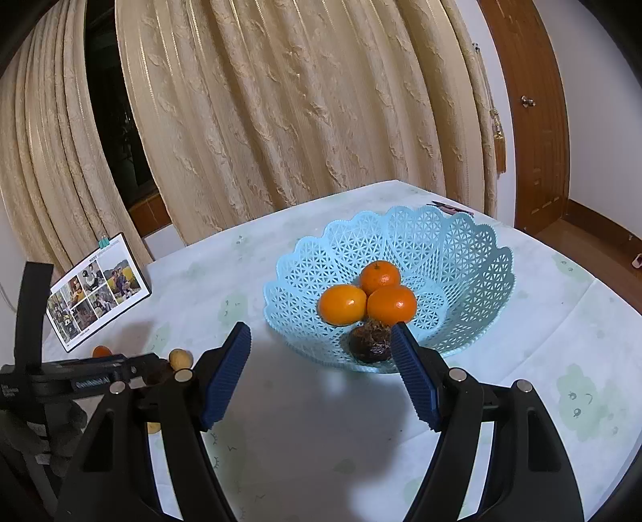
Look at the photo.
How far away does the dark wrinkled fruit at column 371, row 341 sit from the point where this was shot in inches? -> ~6.3 inches
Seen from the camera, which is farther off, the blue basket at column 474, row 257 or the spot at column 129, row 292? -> The spot at column 129, row 292
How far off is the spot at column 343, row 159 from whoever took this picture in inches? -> ~26.2 inches
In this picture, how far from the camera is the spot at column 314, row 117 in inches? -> ~23.4 inches
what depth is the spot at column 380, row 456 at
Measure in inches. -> ~4.6 inches
